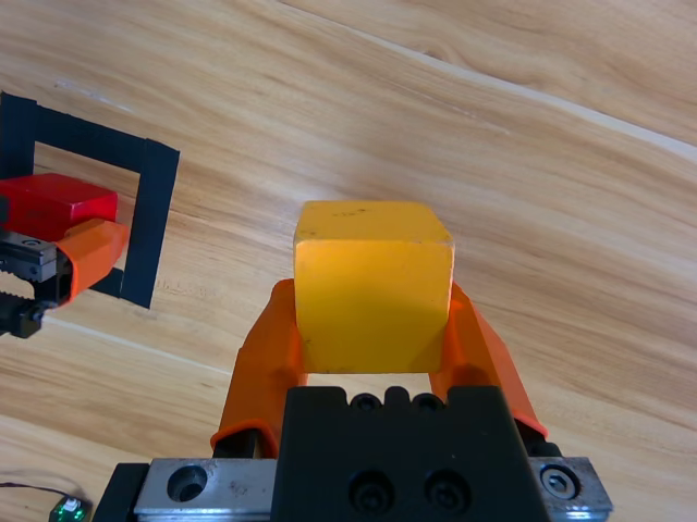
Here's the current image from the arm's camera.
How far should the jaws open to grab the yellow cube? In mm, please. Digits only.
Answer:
42
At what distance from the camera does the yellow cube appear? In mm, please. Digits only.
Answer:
113
